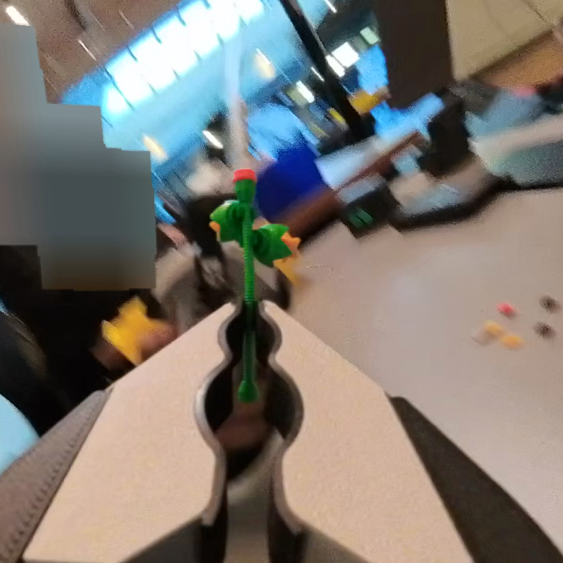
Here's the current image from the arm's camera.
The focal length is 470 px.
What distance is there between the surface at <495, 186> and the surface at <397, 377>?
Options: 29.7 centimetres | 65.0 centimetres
29.7 centimetres
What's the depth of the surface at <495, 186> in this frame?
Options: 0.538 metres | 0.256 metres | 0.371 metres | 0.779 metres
0.538 metres
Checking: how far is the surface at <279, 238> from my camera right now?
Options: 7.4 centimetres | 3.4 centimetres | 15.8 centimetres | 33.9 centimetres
15.8 centimetres
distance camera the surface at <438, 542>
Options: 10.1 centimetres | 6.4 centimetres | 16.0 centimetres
6.4 centimetres
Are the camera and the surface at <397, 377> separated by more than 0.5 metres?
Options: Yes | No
No
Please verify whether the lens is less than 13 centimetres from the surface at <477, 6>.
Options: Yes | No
No
